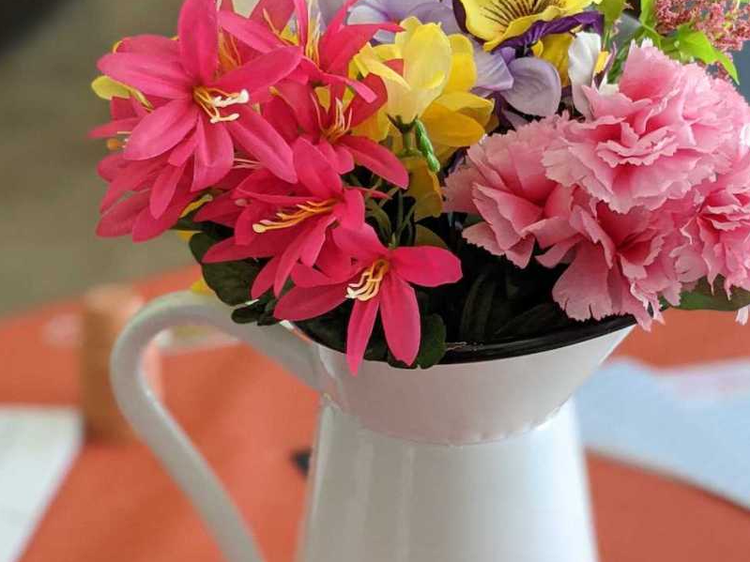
Tell me how far into the scene the pitcher handle at [192, 458] sits, measured from the camera.

0.890 metres

Based on this photo, what's the distance between the pitcher rim at [520, 344] and the pitcher handle at [192, 458]?

0.213 metres

